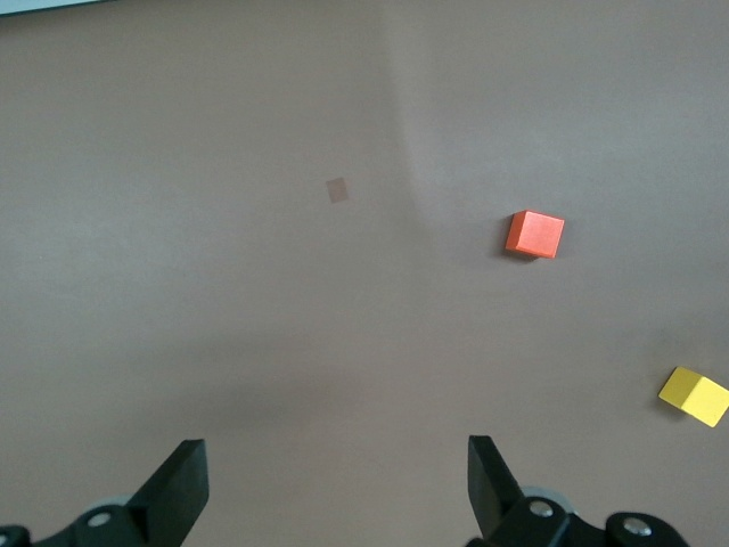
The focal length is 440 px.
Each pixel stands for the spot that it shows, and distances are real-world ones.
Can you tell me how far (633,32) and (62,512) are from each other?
101.2cm

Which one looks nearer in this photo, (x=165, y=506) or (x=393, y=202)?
(x=165, y=506)

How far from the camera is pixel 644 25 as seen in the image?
562 mm

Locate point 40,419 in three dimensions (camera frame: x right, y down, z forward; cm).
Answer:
(-45.8, 19.8, 61.2)

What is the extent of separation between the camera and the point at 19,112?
0.581 m

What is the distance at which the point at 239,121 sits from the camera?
0.578 m

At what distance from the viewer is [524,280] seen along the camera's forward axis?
588 mm

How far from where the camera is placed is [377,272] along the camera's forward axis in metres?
0.589

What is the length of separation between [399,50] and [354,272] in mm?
294

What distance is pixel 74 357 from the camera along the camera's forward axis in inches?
23.79

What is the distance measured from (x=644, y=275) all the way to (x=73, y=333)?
0.779 m

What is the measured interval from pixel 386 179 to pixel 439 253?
0.392ft

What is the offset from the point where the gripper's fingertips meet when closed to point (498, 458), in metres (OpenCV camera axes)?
(0.049, -0.008, -0.032)

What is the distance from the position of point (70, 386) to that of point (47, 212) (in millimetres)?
241

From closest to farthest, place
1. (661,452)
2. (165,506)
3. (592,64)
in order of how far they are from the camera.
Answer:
(165,506)
(592,64)
(661,452)

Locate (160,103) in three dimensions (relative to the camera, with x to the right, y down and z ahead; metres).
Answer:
(-0.274, -0.231, 0.577)

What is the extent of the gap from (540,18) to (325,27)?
27.8 cm

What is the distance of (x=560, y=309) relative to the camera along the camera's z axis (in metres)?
0.590

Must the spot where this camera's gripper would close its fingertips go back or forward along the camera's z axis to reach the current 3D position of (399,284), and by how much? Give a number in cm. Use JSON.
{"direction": "forward", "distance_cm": 42.6}

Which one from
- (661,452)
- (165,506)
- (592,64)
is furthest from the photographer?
(661,452)

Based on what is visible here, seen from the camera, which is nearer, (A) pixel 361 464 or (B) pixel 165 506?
(B) pixel 165 506

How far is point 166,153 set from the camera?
582 mm

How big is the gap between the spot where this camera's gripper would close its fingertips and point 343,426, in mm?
464

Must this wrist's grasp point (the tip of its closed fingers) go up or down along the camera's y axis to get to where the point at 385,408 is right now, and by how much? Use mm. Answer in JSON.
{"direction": "down", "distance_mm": 115}

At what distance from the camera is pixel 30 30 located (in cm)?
57.3

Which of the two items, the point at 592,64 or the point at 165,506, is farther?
the point at 592,64

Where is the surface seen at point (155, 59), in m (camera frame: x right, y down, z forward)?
(-0.279, -0.287, 0.573)
